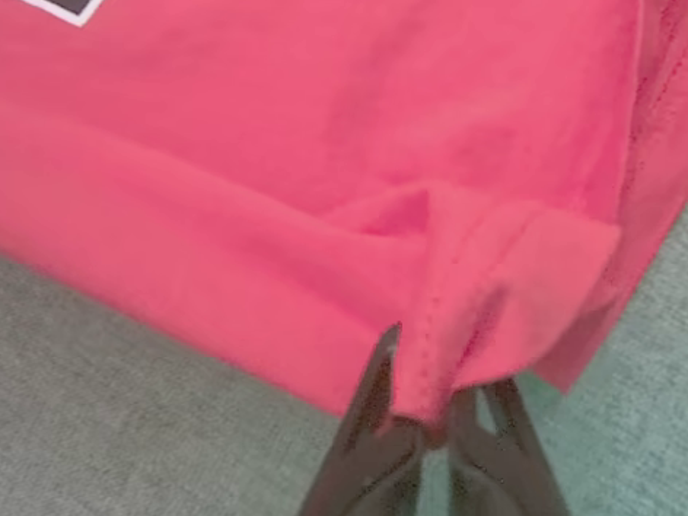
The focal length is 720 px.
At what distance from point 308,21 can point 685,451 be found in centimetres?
12.3

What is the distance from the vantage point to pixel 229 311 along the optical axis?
0.462ft

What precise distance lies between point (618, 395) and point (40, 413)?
12.4 cm

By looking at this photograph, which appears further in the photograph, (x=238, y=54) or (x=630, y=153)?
(x=238, y=54)

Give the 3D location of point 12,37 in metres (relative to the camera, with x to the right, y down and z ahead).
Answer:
(-0.078, -0.052, 0.181)

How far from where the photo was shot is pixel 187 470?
0.153 metres

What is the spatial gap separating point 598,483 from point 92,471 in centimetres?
10.6

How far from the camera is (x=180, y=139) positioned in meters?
0.165

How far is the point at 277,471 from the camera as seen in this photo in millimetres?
148

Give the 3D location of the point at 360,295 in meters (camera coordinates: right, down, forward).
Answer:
(0.003, 0.007, 0.135)

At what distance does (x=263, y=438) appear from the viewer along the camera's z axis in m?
0.150

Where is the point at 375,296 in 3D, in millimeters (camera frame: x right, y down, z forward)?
(6, 7, 133)

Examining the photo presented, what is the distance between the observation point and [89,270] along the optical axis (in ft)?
0.496

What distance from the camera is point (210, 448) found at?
15.3cm

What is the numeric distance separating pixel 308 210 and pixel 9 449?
85 millimetres

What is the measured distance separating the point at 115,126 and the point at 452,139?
0.076 m

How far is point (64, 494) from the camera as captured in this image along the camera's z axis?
159mm

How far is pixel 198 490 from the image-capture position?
15.2cm

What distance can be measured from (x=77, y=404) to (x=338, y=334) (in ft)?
0.214

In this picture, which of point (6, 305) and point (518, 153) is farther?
point (6, 305)

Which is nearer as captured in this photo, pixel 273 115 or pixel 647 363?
pixel 647 363
